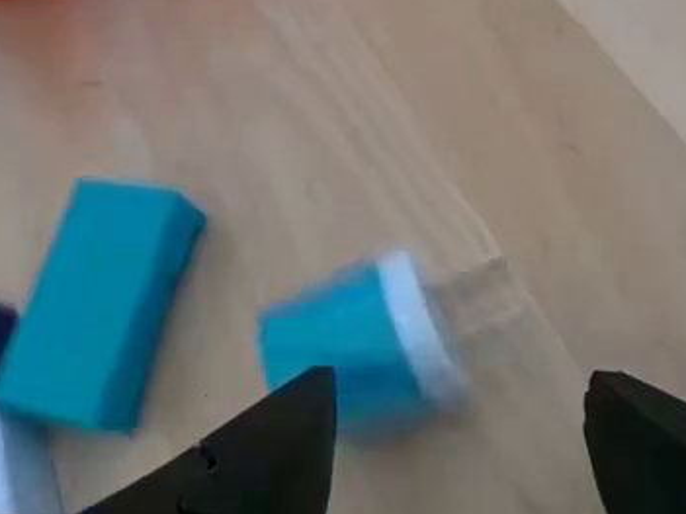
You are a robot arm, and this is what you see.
Input: Camera distance of the point at <516, 61>?
Output: 16.6cm
Input: Depth reading at the light blue block at pixel <98, 299>?
Output: 16.5cm
Input: What's the depth to the point at <436, 112>?
Output: 17.0cm
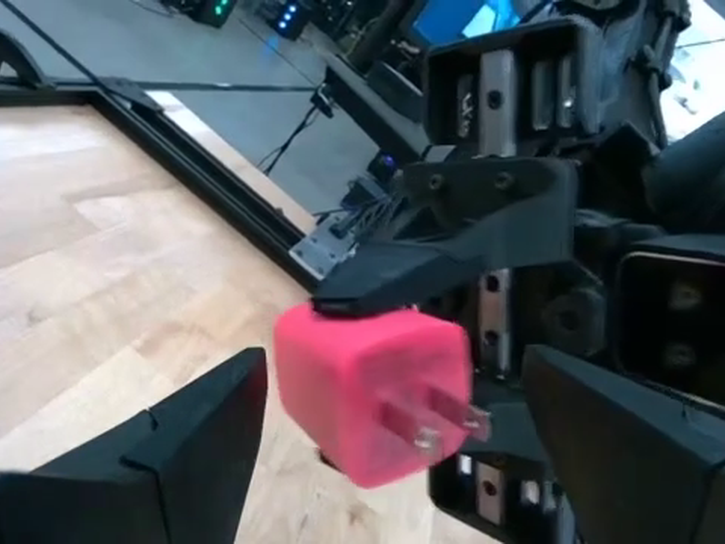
Input: Camera distance of the adapter at pixel <372, 389>?
Output: 10.4cm
Input: Depth reading at the point at <598, 411>?
Output: 8.0cm
Input: What's the depth to the point at <162, 472>?
Output: 5.9cm
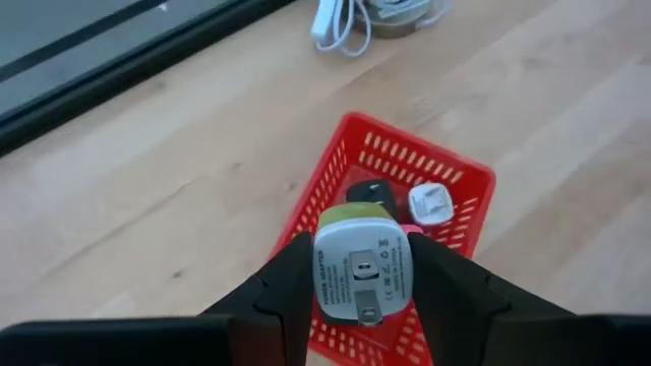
Input: Camera distance of the green-and-white plug adapter at pixel <358, 266>?
Output: 9.2cm
Input: Depth reading at the point at <293, 246>?
Output: 9.3cm
Input: What's the depth to the point at <475, 98>?
Output: 30.6cm
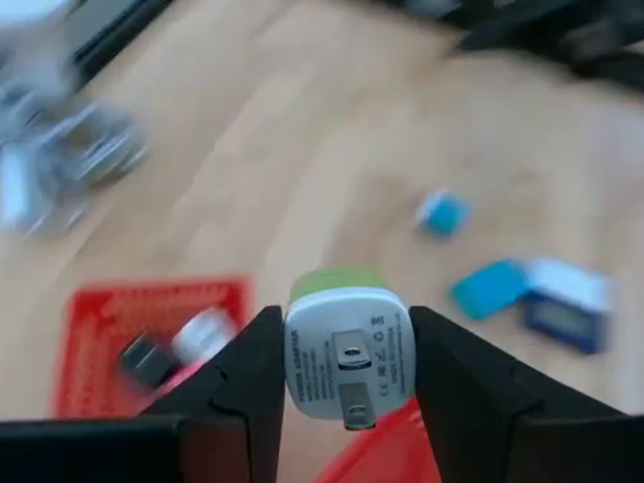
Input: Camera distance of the small green-and-white plug adapter at pixel <340, 344>?
Output: 9.2cm
Input: Depth reading at the point at <593, 171>?
Output: 48.9cm
Input: What's the depth to the point at <400, 423>?
Output: 31.1cm
